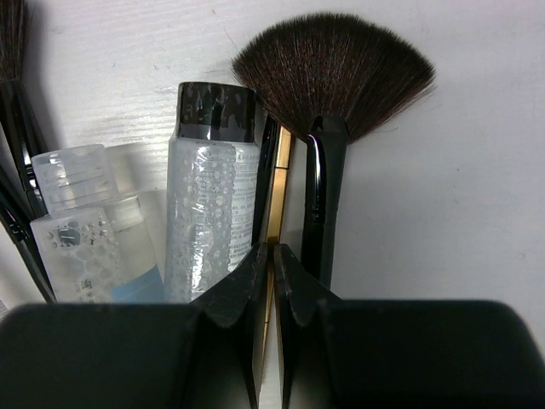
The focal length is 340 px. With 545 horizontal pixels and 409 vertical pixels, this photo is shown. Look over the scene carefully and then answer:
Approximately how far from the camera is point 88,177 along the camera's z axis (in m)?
0.128

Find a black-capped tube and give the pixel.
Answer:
(209,187)

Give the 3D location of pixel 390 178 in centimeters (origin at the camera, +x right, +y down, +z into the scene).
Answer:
(5.2, -1.1, 14.5)

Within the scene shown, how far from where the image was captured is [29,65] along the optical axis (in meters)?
0.142

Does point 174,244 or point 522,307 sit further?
point 522,307

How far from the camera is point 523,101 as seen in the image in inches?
5.35

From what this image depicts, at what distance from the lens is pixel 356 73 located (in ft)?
0.422

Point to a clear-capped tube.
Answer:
(85, 230)

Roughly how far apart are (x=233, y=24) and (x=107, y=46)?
0.178 ft

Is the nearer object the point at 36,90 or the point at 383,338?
the point at 383,338

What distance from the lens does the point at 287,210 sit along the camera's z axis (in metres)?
0.150

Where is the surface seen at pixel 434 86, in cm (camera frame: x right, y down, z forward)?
(6.8, -4.8, 13.6)

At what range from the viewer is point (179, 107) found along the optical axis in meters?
0.120

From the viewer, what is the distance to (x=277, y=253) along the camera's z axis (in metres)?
0.129

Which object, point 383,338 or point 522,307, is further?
point 522,307

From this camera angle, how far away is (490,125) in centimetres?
13.8

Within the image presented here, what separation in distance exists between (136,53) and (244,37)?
1.82 inches

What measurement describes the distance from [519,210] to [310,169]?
0.096 metres

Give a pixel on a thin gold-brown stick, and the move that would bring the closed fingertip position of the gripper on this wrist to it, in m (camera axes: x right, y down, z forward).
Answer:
(279, 183), offset (0.004, -0.029, -0.007)

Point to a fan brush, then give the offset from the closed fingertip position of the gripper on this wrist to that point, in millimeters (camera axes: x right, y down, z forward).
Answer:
(332, 68), offset (24, -73, -20)

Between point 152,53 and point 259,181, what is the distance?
0.070m
